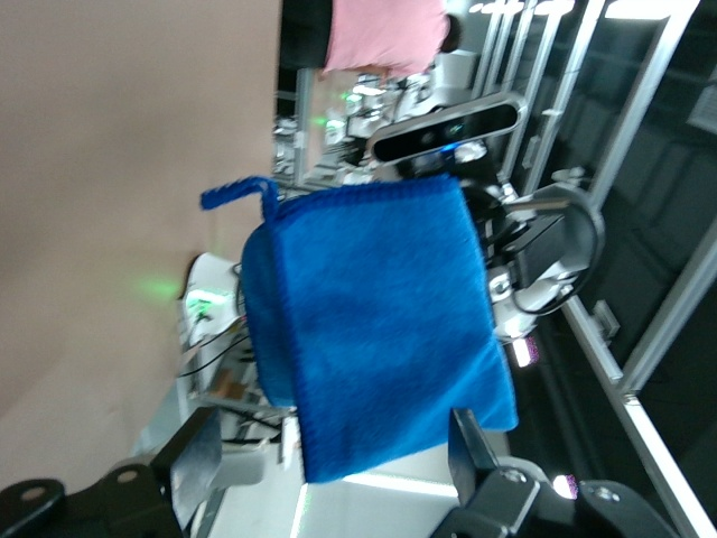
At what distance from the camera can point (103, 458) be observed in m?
0.763

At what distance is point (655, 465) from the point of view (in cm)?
98.0

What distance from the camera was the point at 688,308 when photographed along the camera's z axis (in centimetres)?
100.6

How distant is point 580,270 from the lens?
0.341 m

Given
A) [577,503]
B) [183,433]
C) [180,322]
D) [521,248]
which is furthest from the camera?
[180,322]

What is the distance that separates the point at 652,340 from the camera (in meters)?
1.069

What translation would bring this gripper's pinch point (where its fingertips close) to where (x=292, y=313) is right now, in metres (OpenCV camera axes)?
(-0.018, -0.046, 0.013)

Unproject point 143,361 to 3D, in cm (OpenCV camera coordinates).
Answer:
(-43.3, 17.4, 85.6)

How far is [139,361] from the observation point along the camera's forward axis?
0.841 meters

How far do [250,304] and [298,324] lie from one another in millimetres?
27

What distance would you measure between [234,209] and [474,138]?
1091 mm

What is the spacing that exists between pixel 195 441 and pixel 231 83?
3.683 feet

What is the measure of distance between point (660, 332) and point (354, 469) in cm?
114.6

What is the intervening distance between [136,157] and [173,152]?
0.132 metres

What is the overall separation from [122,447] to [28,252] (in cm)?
47.5

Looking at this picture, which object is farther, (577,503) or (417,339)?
(417,339)

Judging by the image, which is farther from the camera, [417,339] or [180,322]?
[180,322]

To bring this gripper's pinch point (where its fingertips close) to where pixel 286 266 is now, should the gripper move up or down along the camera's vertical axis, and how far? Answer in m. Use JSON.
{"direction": "up", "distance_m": 0.065}

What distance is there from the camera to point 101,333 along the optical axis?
697mm

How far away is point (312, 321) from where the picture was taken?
178mm

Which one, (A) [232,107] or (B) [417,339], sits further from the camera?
(A) [232,107]

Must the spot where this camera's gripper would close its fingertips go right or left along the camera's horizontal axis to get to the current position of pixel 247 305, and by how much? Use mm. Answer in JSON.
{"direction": "left", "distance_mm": 41}

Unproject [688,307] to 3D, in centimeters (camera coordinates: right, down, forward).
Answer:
(76.2, 7.9, 100.4)

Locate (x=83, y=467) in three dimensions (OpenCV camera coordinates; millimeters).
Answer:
(-458, 319, 708)

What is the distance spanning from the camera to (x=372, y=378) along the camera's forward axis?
0.180 meters

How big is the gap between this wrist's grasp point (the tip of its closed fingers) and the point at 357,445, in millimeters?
14

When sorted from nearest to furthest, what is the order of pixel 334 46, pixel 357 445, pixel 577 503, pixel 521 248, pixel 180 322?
1. pixel 577 503
2. pixel 357 445
3. pixel 521 248
4. pixel 180 322
5. pixel 334 46
